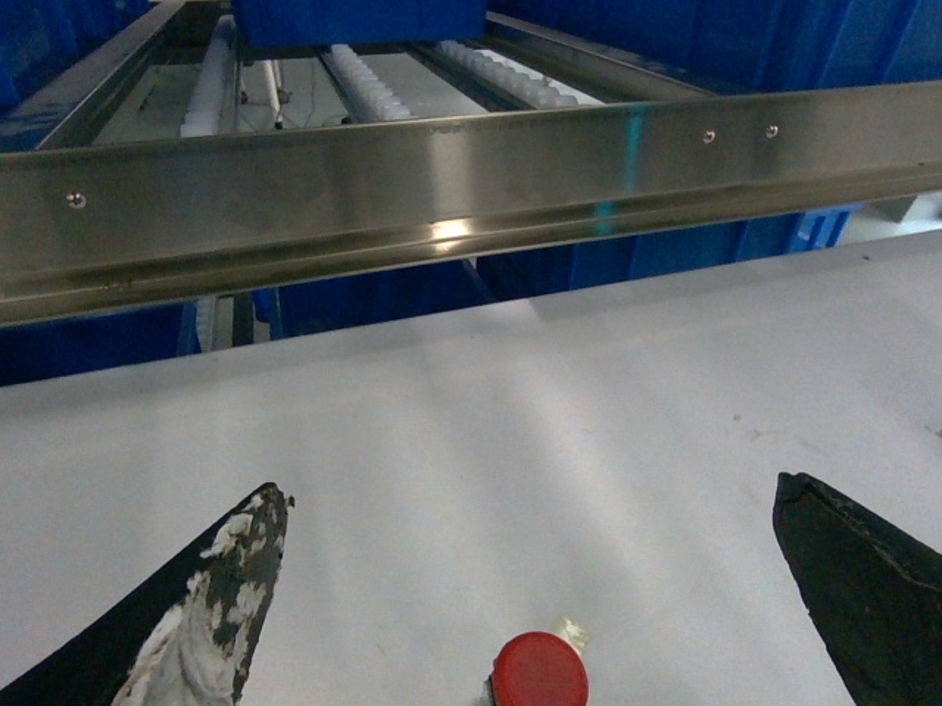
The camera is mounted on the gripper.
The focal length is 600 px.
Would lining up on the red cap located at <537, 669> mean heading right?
Yes
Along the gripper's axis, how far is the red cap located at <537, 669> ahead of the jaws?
About 0.062 m
